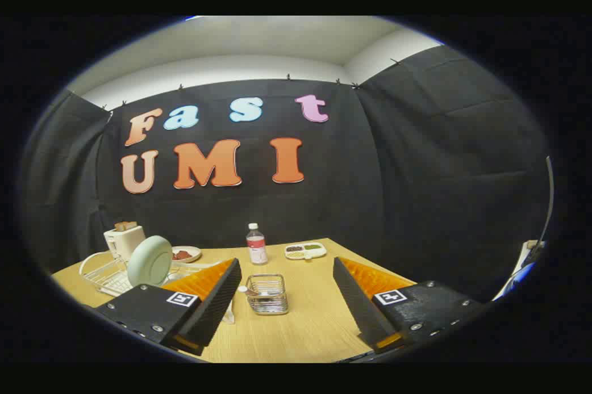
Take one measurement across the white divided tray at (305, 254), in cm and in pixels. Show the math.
Actual span ≈ 17.0 cm
Edges: (284, 252), (326, 249)
Span in the image = √((326 - 284)² + (252 - 249)²) = 42 px
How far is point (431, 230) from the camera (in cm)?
62.1
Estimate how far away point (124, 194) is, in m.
0.766
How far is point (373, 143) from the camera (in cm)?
90.3
